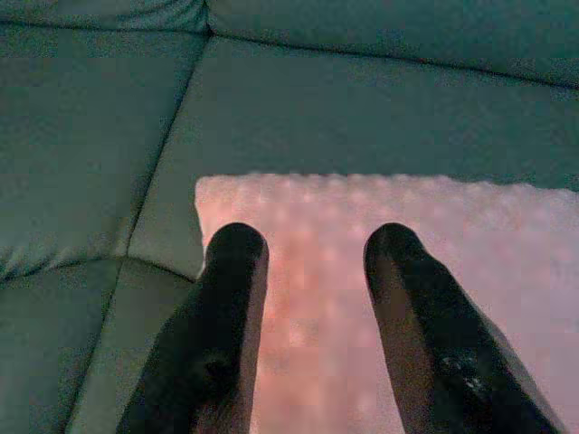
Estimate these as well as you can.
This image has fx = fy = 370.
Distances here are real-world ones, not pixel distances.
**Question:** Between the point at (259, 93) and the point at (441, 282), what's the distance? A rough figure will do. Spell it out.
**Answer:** Thirty-two centimetres.

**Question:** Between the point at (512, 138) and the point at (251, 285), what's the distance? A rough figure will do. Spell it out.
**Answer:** Thirty-five centimetres.

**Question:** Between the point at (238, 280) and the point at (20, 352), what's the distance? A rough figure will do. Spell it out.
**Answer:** Twenty-four centimetres.

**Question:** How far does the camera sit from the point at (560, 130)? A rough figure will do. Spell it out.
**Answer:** Thirty-five centimetres.

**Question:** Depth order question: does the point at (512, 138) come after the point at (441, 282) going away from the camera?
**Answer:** Yes.

